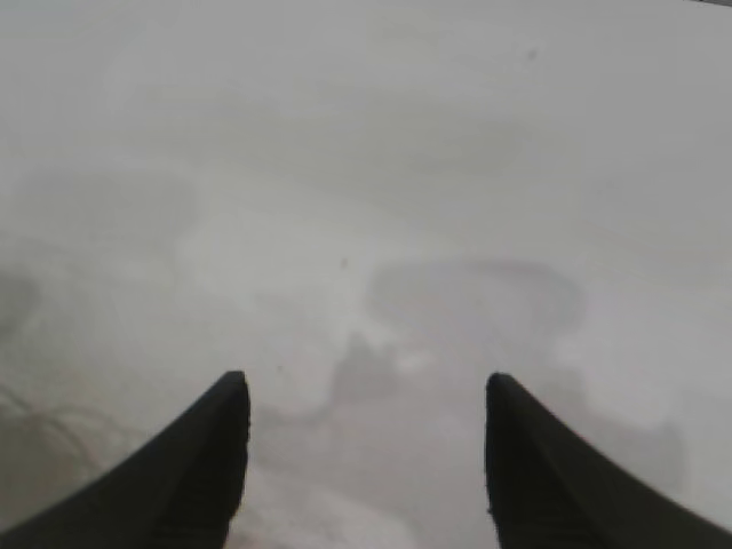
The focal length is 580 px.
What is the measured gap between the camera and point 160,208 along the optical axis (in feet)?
0.86

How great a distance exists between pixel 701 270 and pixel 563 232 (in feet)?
0.17

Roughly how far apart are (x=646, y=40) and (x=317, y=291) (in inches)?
6.59

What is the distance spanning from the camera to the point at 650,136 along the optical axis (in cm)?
23.1

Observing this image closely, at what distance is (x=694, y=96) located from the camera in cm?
23.1

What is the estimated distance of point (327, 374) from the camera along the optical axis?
0.23 m

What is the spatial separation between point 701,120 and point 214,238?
0.663ft

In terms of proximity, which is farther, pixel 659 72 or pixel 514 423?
pixel 659 72

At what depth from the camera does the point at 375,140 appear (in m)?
0.25

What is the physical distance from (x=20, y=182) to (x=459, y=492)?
9.36 inches

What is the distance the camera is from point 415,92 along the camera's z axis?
0.25 m

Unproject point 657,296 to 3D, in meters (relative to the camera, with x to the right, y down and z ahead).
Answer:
(0.107, 0.013, 0.220)

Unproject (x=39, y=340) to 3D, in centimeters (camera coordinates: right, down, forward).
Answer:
(-14.4, 3.4, 25.9)

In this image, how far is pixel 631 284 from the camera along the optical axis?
0.22 meters

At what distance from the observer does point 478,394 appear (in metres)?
0.22

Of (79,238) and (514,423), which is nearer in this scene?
(514,423)

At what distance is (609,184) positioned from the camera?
0.23m

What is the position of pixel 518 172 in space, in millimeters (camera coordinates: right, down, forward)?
(60, -36, 237)

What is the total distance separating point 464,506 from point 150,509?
168 mm

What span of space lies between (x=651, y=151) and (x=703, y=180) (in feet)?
0.07

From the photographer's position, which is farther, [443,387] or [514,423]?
[443,387]
